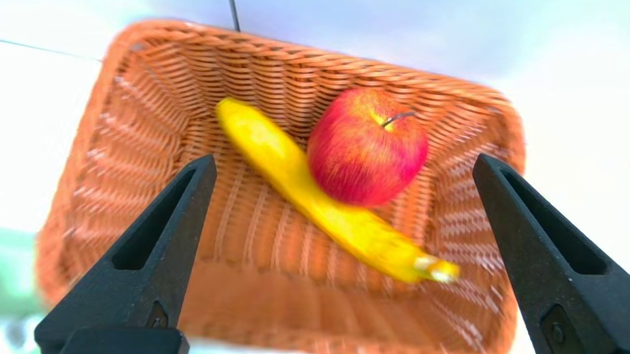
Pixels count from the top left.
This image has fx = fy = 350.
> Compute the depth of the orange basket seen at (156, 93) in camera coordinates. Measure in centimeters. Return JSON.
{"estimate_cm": 26.2}
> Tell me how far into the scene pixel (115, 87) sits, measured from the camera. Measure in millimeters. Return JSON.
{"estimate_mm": 229}
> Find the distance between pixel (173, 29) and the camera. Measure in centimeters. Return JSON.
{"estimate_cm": 23.7}
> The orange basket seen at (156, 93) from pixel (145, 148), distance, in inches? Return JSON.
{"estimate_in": 1.7}
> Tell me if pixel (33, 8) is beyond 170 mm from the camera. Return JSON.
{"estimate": true}
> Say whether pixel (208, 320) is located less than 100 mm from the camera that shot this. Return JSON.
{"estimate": false}
